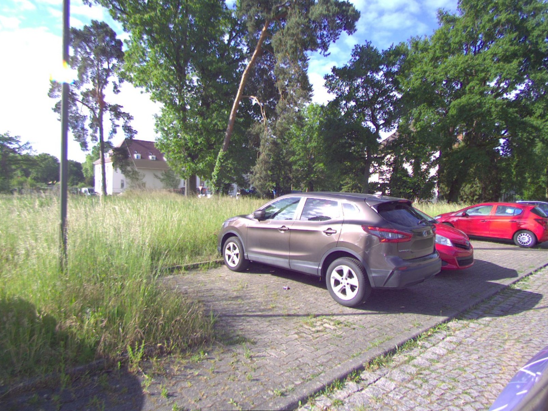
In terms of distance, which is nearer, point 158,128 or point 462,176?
point 158,128

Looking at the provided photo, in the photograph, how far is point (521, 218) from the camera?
12.2m

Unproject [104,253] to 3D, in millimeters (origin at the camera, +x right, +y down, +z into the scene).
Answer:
(-2131, 587, 4196)

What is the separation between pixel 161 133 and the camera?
32.4 metres

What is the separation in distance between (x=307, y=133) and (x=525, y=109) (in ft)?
93.6

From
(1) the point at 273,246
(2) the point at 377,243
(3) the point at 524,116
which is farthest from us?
(3) the point at 524,116

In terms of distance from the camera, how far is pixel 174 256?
7.02 meters

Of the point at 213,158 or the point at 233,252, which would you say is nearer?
the point at 233,252

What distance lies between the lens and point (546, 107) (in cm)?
4013

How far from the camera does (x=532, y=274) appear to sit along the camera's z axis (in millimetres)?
7589

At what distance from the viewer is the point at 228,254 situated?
697 centimetres

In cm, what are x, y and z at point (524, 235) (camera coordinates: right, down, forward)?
(854, 99, 1207)

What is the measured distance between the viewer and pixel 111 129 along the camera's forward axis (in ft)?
141

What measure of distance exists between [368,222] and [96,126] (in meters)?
46.3

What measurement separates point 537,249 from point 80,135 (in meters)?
45.2

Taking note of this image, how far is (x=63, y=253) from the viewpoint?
364 cm

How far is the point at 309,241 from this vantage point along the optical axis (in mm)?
5392

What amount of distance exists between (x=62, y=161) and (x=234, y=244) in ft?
11.4

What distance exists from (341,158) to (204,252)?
32.0 meters

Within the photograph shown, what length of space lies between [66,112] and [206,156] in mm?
28317

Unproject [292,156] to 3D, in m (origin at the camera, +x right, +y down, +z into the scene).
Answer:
(3.01, -7.72, 55.50)

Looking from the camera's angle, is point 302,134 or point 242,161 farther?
point 302,134

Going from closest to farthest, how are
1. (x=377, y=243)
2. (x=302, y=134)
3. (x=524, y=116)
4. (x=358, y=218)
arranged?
(x=377, y=243) → (x=358, y=218) → (x=524, y=116) → (x=302, y=134)
